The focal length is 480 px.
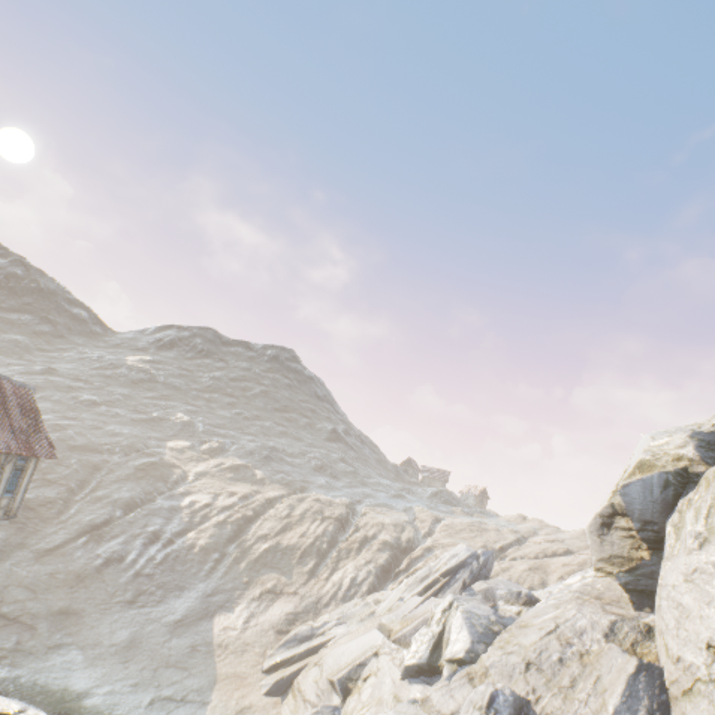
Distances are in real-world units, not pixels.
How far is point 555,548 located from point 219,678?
3589cm

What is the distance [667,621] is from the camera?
651 inches

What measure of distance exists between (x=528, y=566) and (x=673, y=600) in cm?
2849

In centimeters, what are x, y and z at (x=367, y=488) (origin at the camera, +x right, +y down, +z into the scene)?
(168, 2209, 7771)

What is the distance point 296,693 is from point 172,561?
60.1 feet

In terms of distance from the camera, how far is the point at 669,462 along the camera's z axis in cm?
2150

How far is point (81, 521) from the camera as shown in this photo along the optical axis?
4308 centimetres

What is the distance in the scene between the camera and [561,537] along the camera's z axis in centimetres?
5626

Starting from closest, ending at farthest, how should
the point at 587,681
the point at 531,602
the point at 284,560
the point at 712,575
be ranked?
the point at 712,575 < the point at 587,681 < the point at 531,602 < the point at 284,560

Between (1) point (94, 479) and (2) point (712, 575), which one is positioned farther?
(1) point (94, 479)

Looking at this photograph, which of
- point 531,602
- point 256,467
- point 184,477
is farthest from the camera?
point 256,467

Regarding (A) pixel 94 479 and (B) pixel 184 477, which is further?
(B) pixel 184 477

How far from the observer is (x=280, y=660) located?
3094 cm

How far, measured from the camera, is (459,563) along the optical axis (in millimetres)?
32355

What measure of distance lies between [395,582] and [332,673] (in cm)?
1485

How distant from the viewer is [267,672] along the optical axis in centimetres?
3021

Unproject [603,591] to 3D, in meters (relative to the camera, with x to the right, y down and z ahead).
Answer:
(12.64, 12.11, 23.20)

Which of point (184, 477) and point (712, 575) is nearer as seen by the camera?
point (712, 575)

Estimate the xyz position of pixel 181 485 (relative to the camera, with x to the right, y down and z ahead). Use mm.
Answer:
(-20928, 15616, 56965)

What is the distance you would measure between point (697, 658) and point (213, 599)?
34289 millimetres

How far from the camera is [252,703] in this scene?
89.0 ft

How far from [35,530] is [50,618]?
11.1 metres

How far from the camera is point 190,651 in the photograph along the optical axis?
104ft
